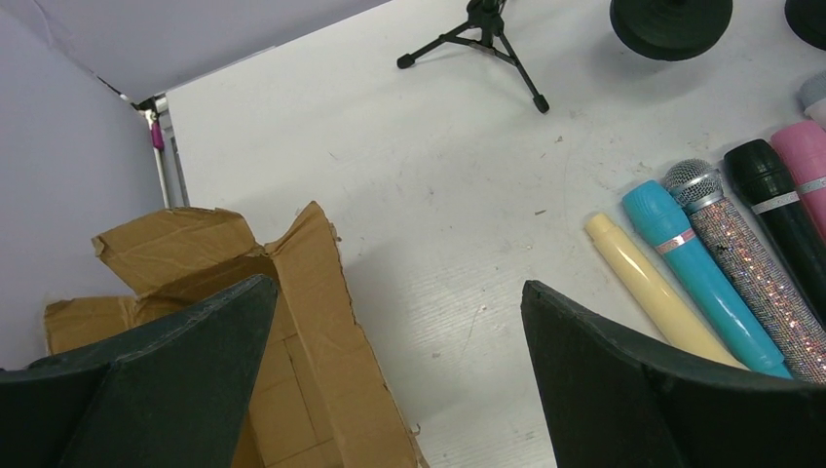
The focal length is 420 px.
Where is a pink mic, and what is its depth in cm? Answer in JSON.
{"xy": [799, 141], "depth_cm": 41.5}
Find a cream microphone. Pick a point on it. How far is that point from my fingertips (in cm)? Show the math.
Where the fingertips would meet: pixel (395, 287), depth ≈ 14.9 cm
Cream microphone: pixel (684, 331), depth ≈ 39.1 cm
Ahead = object depth - fingertip depth = 39.1 - 14.9 = 24.2 cm
Right of the fingertips ≈ 26.2 cm
Down from the fingertips ≈ 6.9 cm
Distance = √(ahead² + right² + down²) = √(24.2² + 26.2² + 6.9²) = 36.3 cm
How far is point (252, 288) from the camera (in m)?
0.129
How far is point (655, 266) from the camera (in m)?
0.435
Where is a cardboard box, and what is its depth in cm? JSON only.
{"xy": [359, 434], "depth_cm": 29.1}
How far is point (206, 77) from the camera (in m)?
0.581
